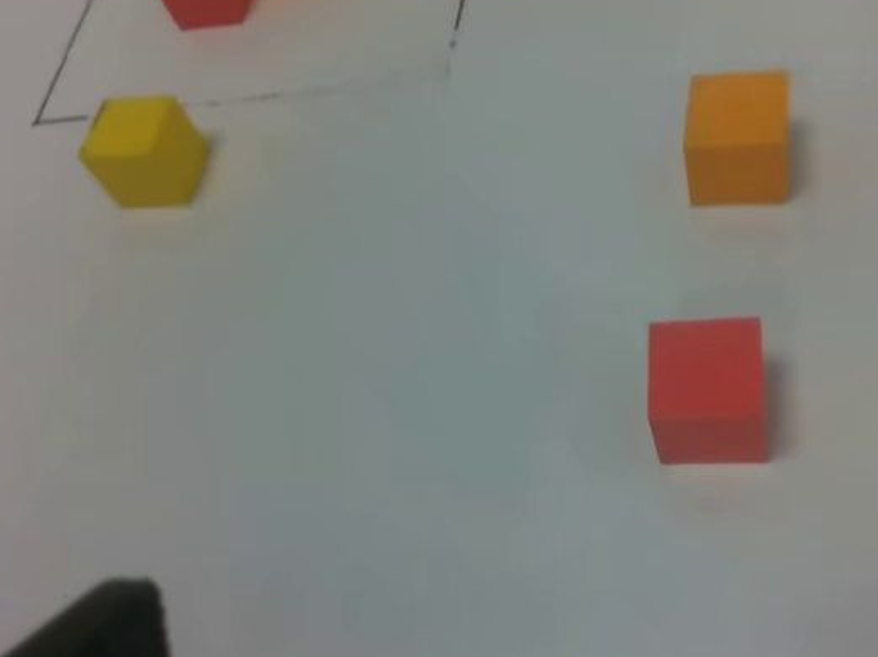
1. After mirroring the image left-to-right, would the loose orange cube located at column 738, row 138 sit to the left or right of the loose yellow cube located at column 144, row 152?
left
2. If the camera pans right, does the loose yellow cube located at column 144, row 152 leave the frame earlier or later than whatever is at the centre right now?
earlier
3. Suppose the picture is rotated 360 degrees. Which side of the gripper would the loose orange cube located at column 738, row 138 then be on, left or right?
right
